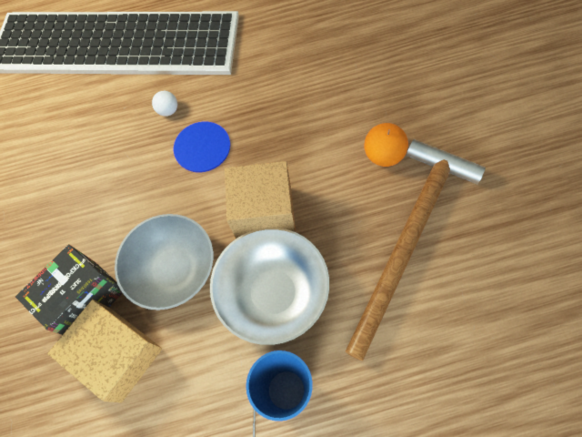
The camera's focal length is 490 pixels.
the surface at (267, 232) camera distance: 67 cm.
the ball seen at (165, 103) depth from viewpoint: 77 cm.
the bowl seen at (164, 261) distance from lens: 70 cm.
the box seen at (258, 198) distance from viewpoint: 64 cm.
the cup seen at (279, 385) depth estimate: 62 cm.
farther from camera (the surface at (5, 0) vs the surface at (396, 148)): The surface at (5, 0).
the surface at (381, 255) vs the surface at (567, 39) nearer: The surface at (381, 255).
